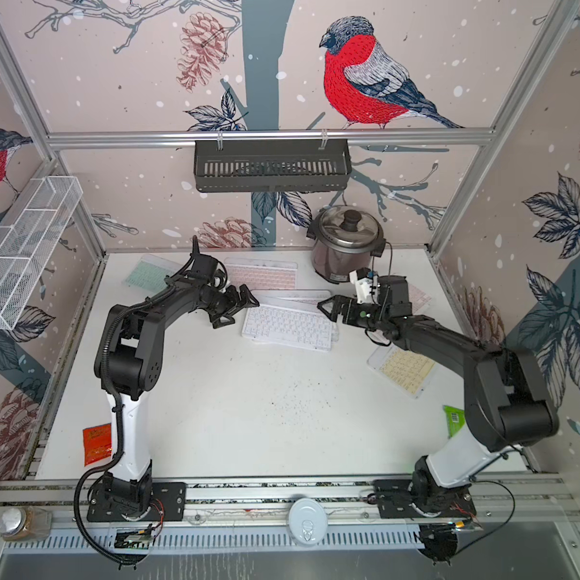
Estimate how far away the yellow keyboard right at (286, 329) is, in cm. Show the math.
Endpoints: (242, 327), (329, 331)
True size: about 24.9 cm
Size in the image = sqrt((329 - 242)^2 + (331 - 327)^2) = 87 px
Focal length: about 350 px
Distance from the camera = focal length * true size / size in the image = 350 * 24.9 / 87 = 100.2 cm
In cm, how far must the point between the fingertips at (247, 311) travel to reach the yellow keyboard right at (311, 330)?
19.0
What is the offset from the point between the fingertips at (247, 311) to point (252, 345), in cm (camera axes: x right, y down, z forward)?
1.2, 9.8, 1.2
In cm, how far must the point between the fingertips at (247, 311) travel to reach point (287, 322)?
12.0
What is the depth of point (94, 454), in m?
0.810
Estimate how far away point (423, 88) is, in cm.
87.6
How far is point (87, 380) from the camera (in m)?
0.938
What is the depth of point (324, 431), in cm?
84.4
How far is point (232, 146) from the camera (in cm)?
94.1
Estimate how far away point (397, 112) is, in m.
0.923
